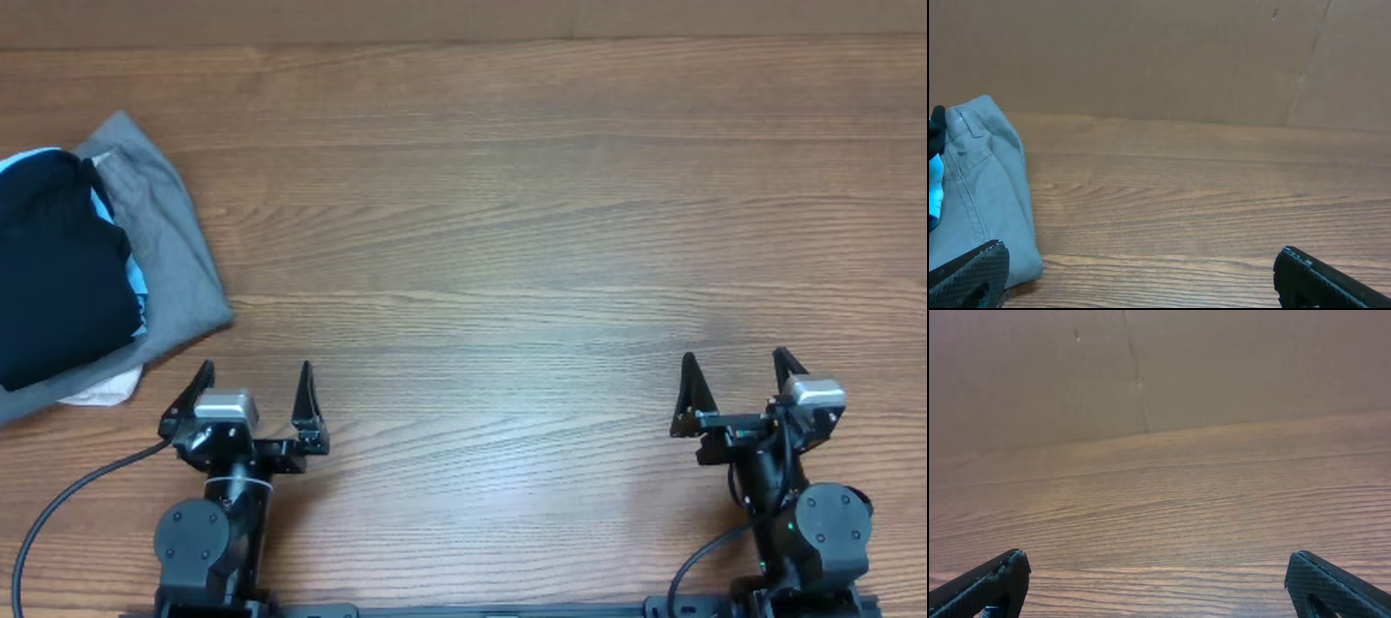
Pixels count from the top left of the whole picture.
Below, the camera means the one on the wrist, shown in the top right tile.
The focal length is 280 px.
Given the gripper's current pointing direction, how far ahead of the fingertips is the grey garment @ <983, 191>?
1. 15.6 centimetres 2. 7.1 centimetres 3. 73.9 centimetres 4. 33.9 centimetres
1
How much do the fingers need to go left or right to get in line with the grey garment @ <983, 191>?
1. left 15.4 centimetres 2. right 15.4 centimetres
1
